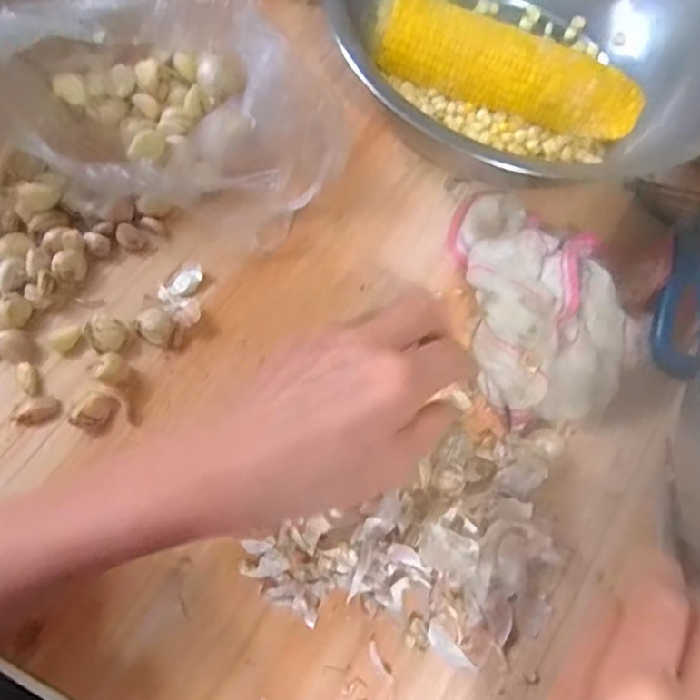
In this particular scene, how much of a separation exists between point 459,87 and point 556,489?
0.882 feet

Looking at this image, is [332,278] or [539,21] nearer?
[332,278]

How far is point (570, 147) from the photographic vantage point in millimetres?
460

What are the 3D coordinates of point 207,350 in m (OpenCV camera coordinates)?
(-0.090, 0.001, 0.390)

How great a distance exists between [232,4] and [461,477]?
0.307 metres

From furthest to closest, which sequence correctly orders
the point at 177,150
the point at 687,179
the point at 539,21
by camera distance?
1. the point at 539,21
2. the point at 687,179
3. the point at 177,150

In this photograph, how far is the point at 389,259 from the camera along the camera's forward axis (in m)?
0.428

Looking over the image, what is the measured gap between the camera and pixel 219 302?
0.399m

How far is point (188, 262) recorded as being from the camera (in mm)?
398

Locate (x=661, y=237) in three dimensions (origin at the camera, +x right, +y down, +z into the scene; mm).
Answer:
(206, -74, 442)

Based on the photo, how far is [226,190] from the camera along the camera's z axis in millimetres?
408

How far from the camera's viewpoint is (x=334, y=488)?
0.274 meters

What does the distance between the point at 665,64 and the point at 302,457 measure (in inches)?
14.69

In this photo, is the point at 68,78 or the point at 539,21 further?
the point at 539,21

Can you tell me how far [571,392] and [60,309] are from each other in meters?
0.314

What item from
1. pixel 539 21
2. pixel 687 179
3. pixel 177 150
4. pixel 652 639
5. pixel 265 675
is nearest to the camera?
pixel 652 639

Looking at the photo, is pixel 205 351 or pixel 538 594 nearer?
pixel 538 594

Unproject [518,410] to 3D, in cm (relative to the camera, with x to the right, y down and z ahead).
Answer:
(9.8, 3.6, 37.8)

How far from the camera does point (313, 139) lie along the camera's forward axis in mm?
407

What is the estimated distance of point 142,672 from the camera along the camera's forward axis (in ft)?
1.047

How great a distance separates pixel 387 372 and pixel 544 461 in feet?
0.491

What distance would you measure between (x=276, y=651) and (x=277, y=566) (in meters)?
0.043

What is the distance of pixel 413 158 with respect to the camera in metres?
0.464
